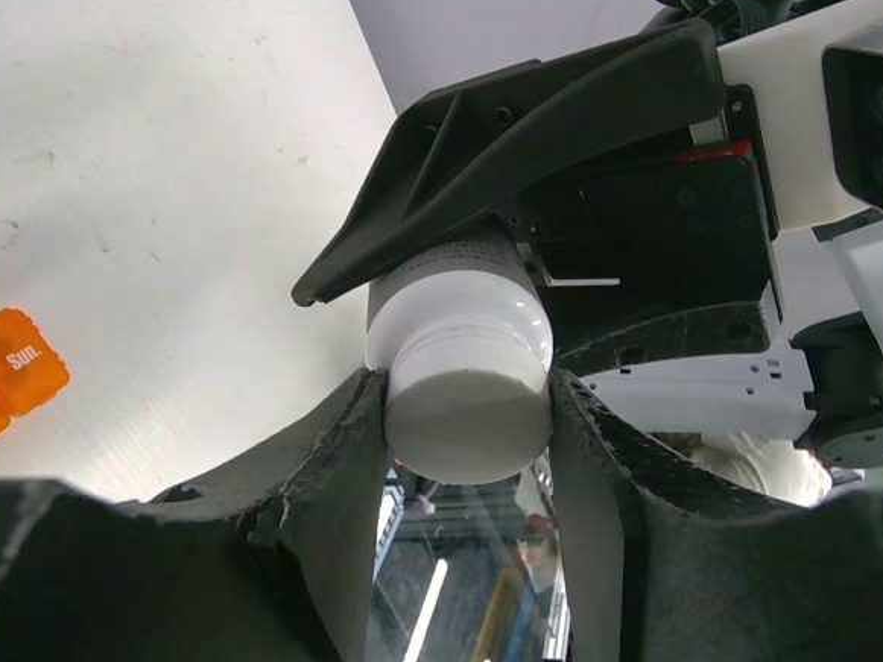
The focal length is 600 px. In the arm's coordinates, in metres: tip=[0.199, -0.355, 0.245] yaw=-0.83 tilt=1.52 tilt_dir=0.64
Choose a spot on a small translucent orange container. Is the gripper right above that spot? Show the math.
Small translucent orange container: pixel (23, 372)
Going straight down, the gripper lands at: (469, 378)
Error right in the image ≈ -0.005 m
Error up in the image ≈ 0.040 m
Image right, in the arm's axes = (cos(yaw), sin(yaw)) = (cos(-0.83), sin(-0.83)) = (0.675, -0.738)
Image up, in the arm's axes = (-sin(yaw), cos(yaw)) = (0.738, 0.675)
Move = error right · image right + error up · image up = -0.005 · (0.675, -0.738) + 0.040 · (0.738, 0.675) = (0.026, 0.031) m
Goal = tip + move = (0.199, -0.355) + (0.026, 0.031) = (0.225, -0.324) m
Length of the move = √(0.026² + 0.031²) = 0.040 m
Lined up (within 0.02 m)? 0.040 ≥ 0.02, so no
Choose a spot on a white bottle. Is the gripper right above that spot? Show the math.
White bottle: pixel (459, 331)
Going straight down, the gripper lands at: (469, 378)
Error right in the image ≈ -0.017 m
Error up in the image ≈ 0.002 m
Image right, in the arm's axes = (cos(yaw), sin(yaw)) = (cos(-0.83), sin(-0.83)) = (0.675, -0.738)
Image up, in the arm's axes = (-sin(yaw), cos(yaw)) = (0.738, 0.675)
Move = error right · image right + error up · image up = -0.017 · (0.675, -0.738) + 0.002 · (0.738, 0.675) = (-0.010, 0.014) m
Goal = tip + move = (0.199, -0.355) + (-0.010, 0.014) = (0.189, -0.341) m
Length of the move = √((-0.010)² + 0.014²) = 0.017 m
Lined up (within 0.02 m)? 0.017 < 0.02, so yes
